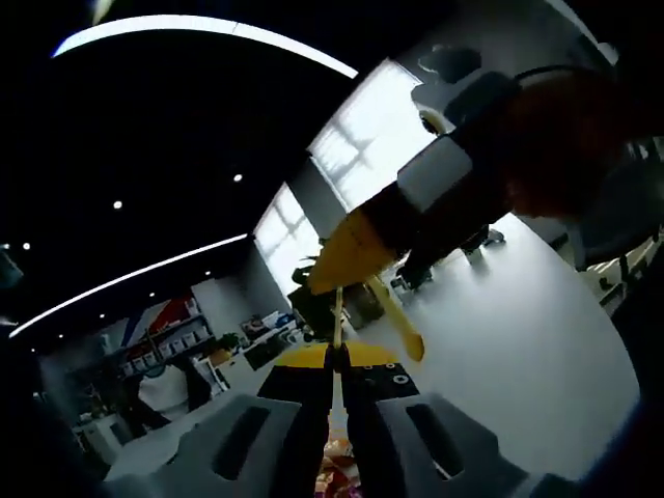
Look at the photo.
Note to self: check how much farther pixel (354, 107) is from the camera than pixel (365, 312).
152 centimeters.
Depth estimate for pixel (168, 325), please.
339 centimeters.
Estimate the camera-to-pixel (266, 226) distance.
393 centimeters.
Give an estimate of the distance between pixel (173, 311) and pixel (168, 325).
37 centimeters.
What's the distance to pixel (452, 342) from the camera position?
29 centimeters.
